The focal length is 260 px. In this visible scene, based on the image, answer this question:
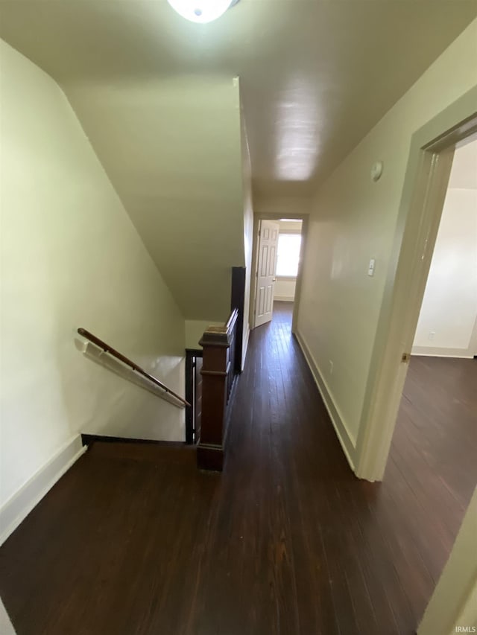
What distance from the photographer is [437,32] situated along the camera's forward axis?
3.23 feet

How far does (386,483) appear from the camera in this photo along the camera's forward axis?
5.64 feet

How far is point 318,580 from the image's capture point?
1.18m

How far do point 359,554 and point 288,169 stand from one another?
311 centimetres

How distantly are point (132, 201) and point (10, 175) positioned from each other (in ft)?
3.19

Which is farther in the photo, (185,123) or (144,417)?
(144,417)

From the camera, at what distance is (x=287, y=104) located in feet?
4.90

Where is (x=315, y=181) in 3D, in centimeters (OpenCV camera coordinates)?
(95, -168, 320)

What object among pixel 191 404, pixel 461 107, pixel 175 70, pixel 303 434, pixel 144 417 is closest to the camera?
pixel 461 107

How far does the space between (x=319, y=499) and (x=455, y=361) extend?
137 inches

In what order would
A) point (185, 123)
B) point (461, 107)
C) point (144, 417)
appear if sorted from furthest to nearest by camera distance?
point (144, 417) → point (185, 123) → point (461, 107)

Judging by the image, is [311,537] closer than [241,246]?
Yes

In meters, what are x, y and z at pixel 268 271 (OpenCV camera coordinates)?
(0.58, -0.88, 4.95)

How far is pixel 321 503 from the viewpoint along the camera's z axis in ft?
5.09

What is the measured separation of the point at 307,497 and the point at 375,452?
1.69ft

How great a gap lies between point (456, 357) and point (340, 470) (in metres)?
3.33

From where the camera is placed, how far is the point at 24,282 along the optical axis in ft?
4.16

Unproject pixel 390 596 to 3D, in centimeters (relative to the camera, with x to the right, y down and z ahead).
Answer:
(67, 123, 114)

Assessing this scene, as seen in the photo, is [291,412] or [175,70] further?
[291,412]

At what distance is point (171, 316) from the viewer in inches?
140

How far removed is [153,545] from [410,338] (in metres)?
1.70

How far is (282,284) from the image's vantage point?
7727 millimetres

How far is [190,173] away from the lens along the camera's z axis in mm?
1824
